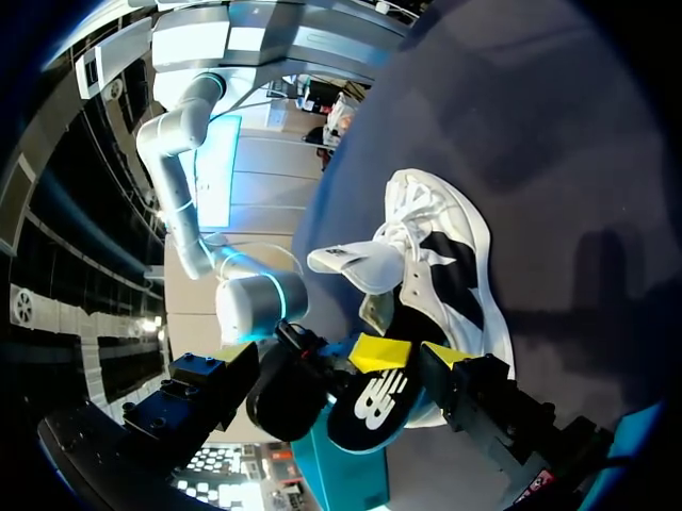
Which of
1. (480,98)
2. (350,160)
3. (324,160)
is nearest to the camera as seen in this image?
(480,98)

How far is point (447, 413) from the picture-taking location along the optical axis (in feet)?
0.233

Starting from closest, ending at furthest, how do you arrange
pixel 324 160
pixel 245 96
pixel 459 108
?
pixel 459 108, pixel 245 96, pixel 324 160

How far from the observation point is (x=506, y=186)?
0.172m

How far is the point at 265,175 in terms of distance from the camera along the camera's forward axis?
2.471 meters

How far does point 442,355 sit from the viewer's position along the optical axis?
89 mm

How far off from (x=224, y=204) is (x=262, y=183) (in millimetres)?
763

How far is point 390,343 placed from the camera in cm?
14.8

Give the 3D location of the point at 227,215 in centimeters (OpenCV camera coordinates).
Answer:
(-101.3, -41.2, 183.9)

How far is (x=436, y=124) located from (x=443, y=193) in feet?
0.436

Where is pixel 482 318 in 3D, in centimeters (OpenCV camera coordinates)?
(12.5, 5.1, 16.4)

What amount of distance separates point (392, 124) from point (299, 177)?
98.65 inches

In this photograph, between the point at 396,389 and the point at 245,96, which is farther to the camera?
the point at 245,96

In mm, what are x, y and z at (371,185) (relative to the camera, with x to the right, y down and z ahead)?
(63, -147, 422)

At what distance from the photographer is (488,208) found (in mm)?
196

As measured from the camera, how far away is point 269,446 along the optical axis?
2.780m

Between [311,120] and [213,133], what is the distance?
5.054ft

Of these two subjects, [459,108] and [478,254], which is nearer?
[478,254]

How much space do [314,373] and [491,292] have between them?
0.630ft

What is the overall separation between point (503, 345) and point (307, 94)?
2.789 metres

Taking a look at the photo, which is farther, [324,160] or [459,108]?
[324,160]

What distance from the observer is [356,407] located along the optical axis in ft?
0.411

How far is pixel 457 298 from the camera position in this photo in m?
0.165
